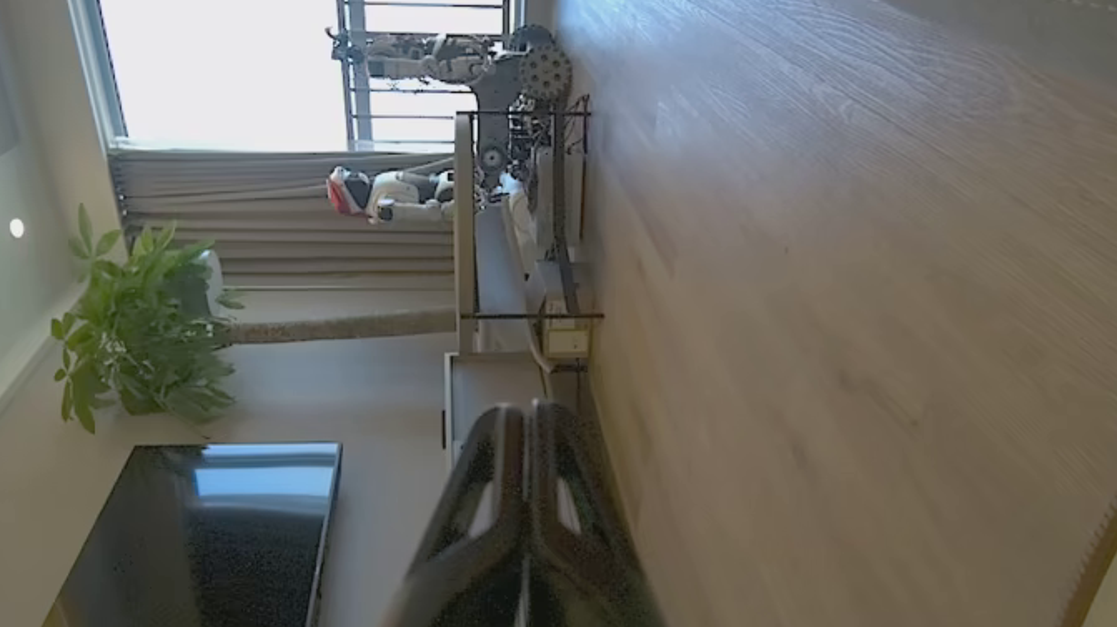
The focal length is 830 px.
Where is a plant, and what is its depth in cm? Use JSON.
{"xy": [140, 331], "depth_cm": 337.5}
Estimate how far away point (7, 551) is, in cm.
279.2
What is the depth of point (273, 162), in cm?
372.0
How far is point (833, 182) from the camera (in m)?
1.005
